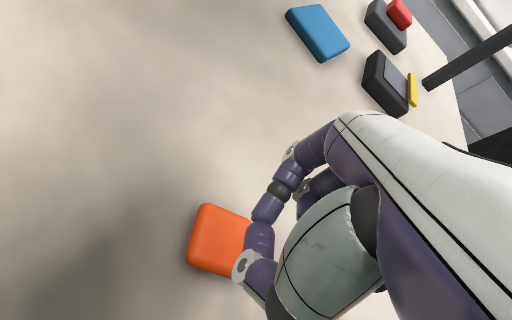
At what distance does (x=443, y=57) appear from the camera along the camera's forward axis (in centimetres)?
101.7

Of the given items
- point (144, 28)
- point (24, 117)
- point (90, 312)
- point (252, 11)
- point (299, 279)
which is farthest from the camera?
point (252, 11)

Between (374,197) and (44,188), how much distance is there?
0.169m

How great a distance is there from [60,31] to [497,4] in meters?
2.012

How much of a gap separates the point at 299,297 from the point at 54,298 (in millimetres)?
127

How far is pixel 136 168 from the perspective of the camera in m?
0.195

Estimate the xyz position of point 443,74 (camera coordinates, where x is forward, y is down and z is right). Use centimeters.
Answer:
(66.9, -19.7, 43.2)

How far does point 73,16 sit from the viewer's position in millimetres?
217

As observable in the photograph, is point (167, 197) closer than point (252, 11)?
Yes

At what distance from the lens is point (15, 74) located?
0.577 feet

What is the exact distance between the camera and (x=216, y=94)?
0.889 ft

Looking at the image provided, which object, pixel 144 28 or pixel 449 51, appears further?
pixel 449 51

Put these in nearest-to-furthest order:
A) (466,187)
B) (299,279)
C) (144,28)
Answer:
(466,187)
(299,279)
(144,28)

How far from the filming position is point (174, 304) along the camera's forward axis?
174 millimetres

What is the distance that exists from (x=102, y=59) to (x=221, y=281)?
18.2 centimetres

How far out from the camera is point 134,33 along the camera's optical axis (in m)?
0.244

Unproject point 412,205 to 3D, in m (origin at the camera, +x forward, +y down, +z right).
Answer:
(0.064, 0.010, 0.035)

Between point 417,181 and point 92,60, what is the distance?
0.225 metres

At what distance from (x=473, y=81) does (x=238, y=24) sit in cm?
182.9

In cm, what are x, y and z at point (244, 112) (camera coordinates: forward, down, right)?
(28.3, -4.6, -1.1)

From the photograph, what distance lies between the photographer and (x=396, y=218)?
2.58 inches

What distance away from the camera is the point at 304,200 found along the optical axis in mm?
152

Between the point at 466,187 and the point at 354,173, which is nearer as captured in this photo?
the point at 466,187
